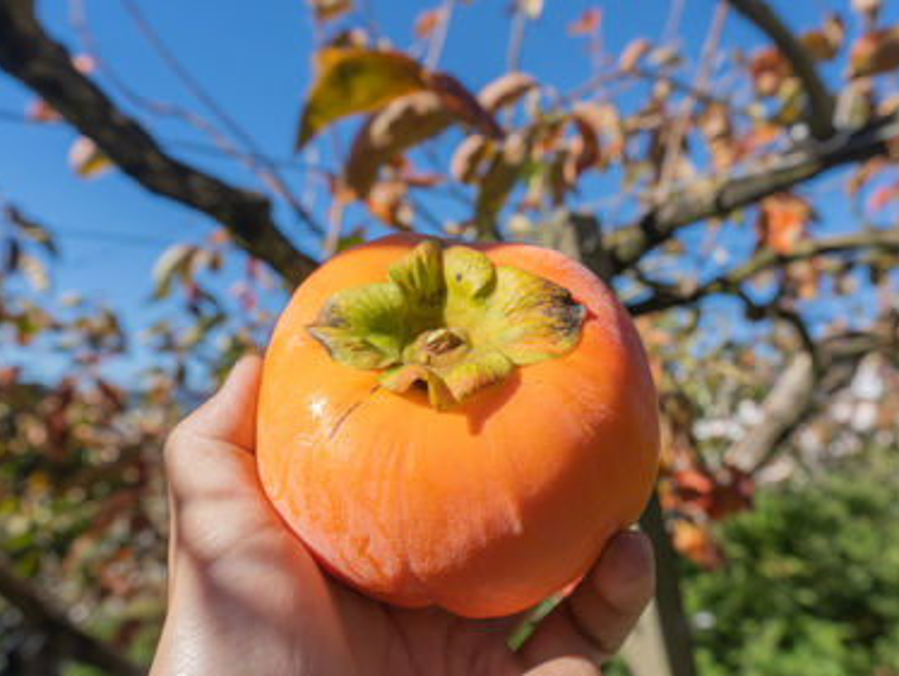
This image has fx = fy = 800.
(1) Is the persimmon @ (x=455, y=419)'s width bigger than 10 cm? (yes/no)
Solution: no
(2) The green calyx on persimmon @ (x=448, y=323) or the persimmon @ (x=455, y=419), farther from camera? Answer in a sentence.
Solution: Ranking the green calyx on persimmon @ (x=448, y=323) and the persimmon @ (x=455, y=419) by depth, the farther comes out as the green calyx on persimmon.
(3) Give me the longest visible dimension of the green calyx on persimmon @ (x=448, y=323). Answer in a sentence.
Solution: Taking its longest dimension, the green calyx on persimmon @ (x=448, y=323) measures about 6.3 cm.
